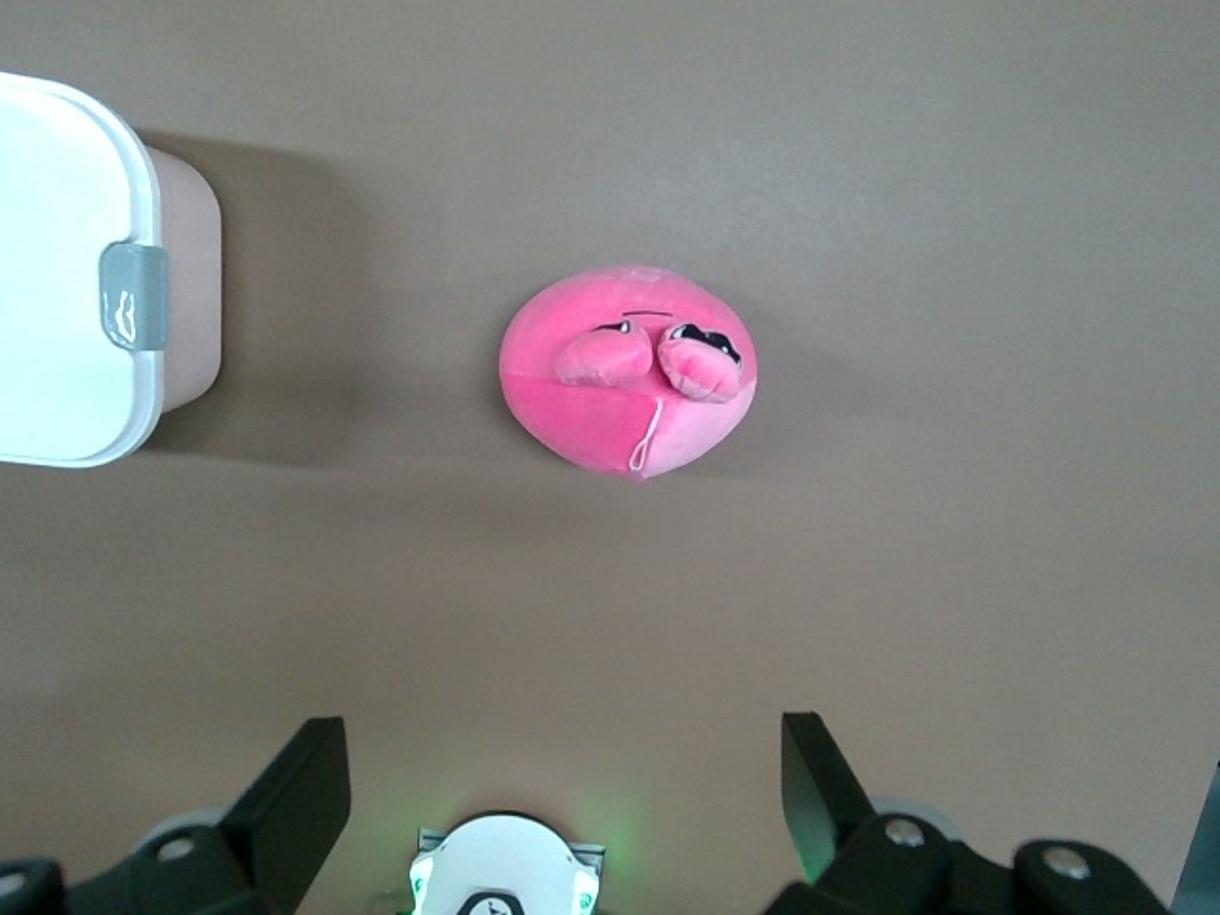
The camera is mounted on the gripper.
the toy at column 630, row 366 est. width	7 in
